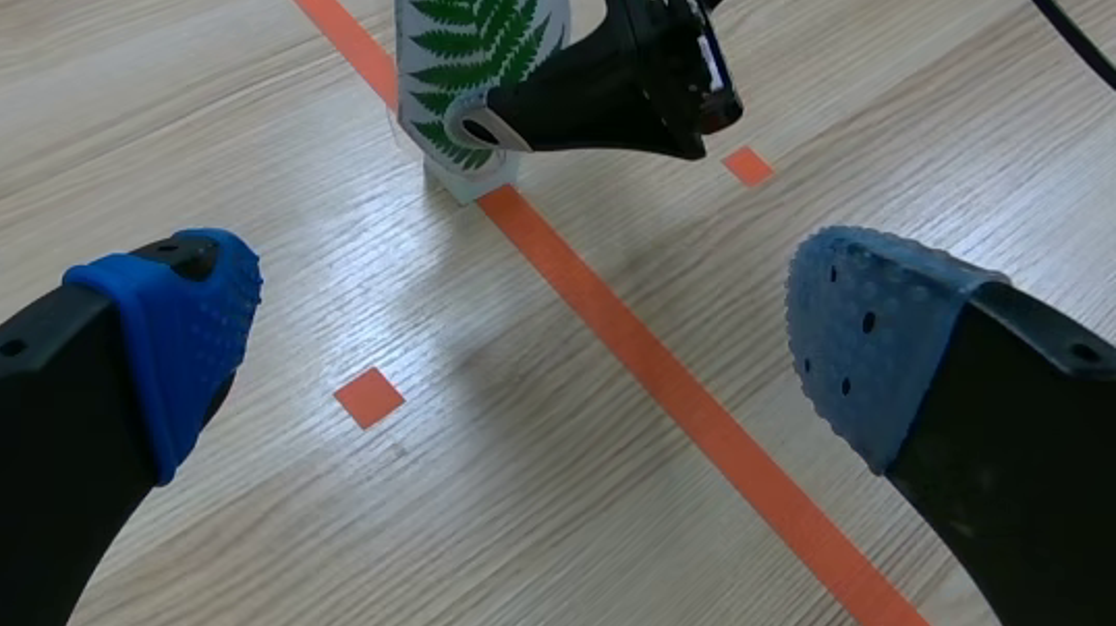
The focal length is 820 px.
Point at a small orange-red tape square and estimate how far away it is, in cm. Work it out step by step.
Pixel: (366, 396)
Edges: (349, 412), (389, 382)
Span in the image = sqrt((389 - 349)**2 + (412 - 382)**2) = 50 px
Real span ~ 1.9 cm
Depth = focal length * real span / span in the image = 820 * 1.9 / 50 = 31.2 cm
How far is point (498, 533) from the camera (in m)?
0.29
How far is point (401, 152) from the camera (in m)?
0.38
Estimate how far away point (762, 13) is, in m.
0.45
